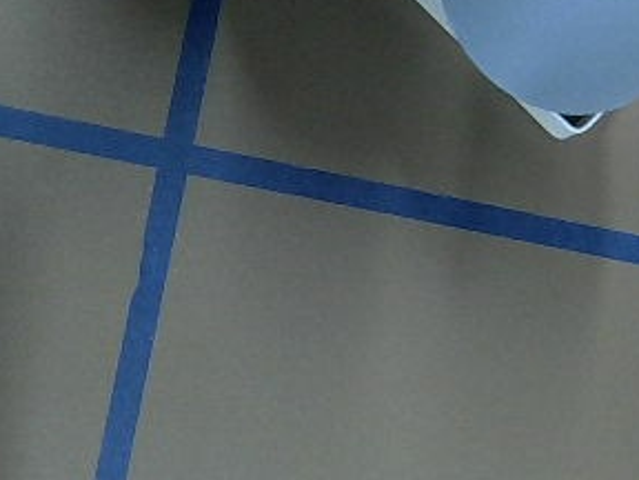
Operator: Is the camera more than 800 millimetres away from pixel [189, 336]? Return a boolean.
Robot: False
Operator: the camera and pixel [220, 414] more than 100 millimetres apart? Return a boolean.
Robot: True
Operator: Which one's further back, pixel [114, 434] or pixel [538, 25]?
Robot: Pixel [114, 434]
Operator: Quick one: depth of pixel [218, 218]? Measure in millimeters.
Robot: 342 millimetres
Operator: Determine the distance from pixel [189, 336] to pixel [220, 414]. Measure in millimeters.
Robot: 28 millimetres
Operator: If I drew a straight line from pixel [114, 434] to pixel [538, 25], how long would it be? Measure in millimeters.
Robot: 184 millimetres
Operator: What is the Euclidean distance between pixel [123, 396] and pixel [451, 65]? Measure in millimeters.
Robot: 158 millimetres
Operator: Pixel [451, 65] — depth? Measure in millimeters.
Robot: 357 millimetres
